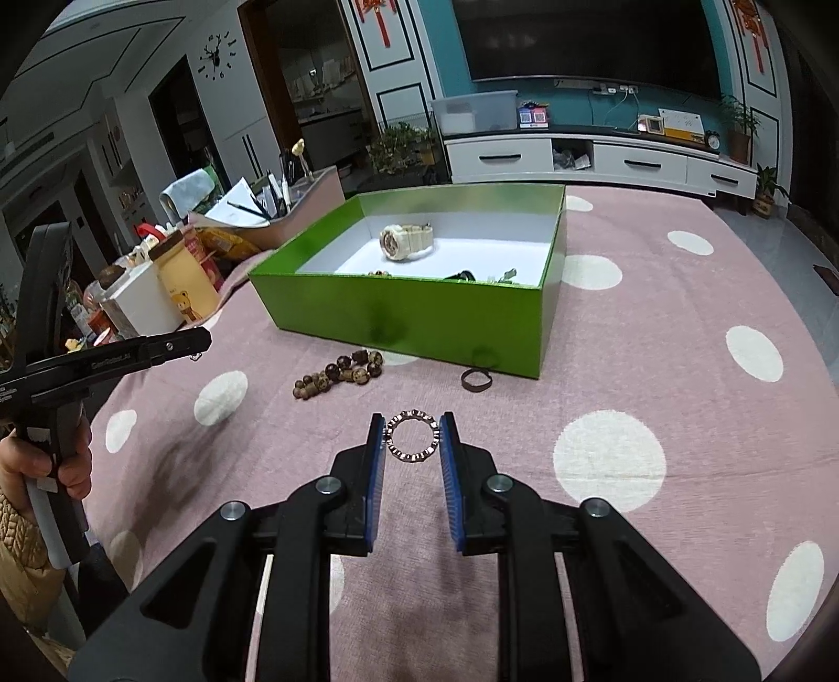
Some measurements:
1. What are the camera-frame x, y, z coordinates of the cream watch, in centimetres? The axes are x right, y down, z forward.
(-2.0, -11.4, 35.5)
